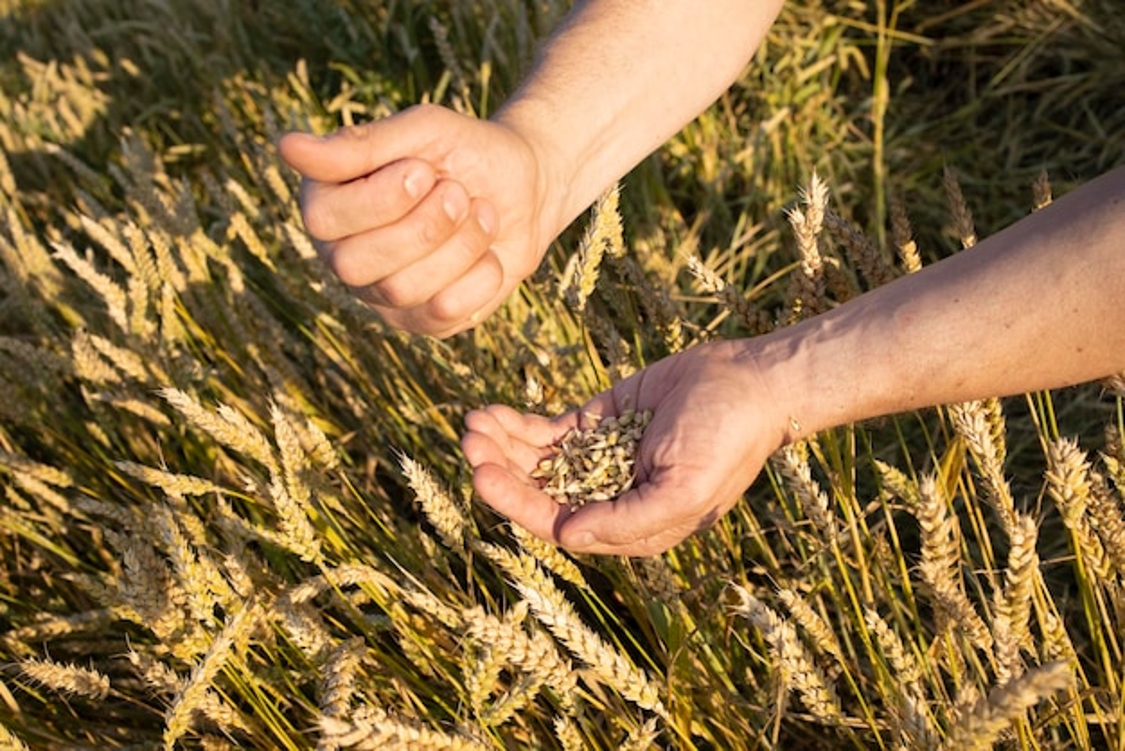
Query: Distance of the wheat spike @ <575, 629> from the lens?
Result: Approximately 771 mm.
